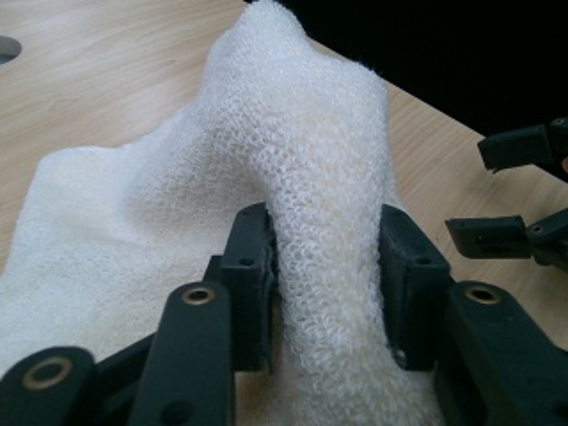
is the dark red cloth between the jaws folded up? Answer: The cloth is bunched up between the jaws, but it's off-white, not dark red.
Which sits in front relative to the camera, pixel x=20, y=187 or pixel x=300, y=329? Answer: pixel x=300, y=329
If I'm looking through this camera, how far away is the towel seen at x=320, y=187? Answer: roughly 3.5 in
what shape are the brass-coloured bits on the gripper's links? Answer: round, like rings
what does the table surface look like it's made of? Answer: It looks like light wood or a wood-grain laminate.
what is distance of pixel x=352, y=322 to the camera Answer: roughly 3.2 in
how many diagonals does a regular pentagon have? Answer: A regular pentagon has five diagonals.
